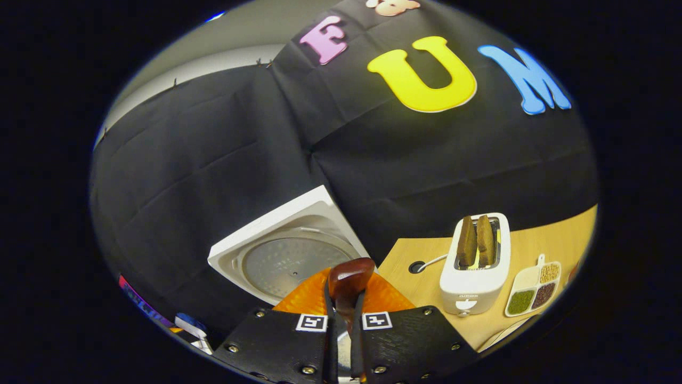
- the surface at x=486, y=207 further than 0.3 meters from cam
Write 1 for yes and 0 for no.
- 1
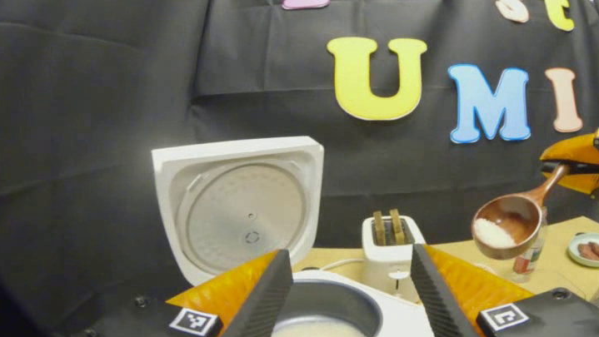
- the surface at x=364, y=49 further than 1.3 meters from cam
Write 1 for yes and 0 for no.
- 0
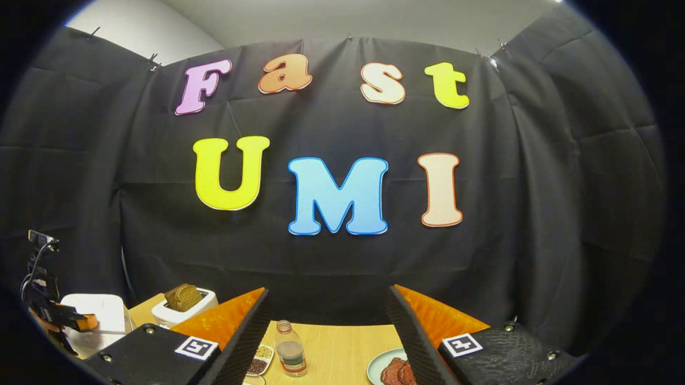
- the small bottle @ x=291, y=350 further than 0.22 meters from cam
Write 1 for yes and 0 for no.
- 1
